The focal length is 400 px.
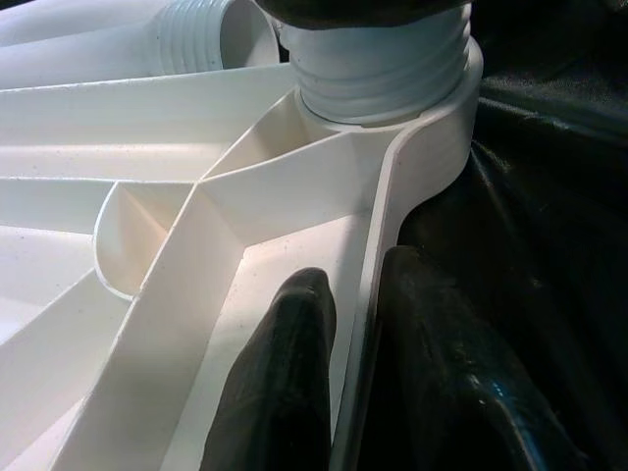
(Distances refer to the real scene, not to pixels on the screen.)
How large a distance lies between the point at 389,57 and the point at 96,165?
6.93 inches

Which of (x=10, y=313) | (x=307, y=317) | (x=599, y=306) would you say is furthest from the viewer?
(x=10, y=313)

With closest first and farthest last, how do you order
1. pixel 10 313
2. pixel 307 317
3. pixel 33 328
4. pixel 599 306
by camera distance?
pixel 307 317 < pixel 599 306 < pixel 33 328 < pixel 10 313

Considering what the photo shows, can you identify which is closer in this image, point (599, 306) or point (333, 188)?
point (599, 306)

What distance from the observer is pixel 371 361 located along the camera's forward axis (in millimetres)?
78

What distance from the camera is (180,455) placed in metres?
0.105

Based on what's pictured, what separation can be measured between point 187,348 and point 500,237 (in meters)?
0.097

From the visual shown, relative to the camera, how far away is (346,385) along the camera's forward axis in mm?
76

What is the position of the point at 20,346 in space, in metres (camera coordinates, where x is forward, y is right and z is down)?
(0.120, -0.091, 0.034)

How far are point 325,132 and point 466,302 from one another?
80mm

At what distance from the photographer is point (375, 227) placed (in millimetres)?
98

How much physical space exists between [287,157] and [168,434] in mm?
87

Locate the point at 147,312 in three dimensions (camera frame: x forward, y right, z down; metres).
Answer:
(0.107, -0.046, 0.021)

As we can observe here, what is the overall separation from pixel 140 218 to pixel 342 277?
77 millimetres

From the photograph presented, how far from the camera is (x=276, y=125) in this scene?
153 mm

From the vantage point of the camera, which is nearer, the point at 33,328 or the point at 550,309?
the point at 550,309

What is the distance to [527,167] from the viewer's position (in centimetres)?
12.4

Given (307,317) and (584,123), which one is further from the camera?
(584,123)

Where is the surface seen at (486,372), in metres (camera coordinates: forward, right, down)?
(0.056, 0.024, 0.019)

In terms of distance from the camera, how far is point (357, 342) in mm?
79

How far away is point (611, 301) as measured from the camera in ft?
0.308

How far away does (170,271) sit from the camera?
4.60 inches
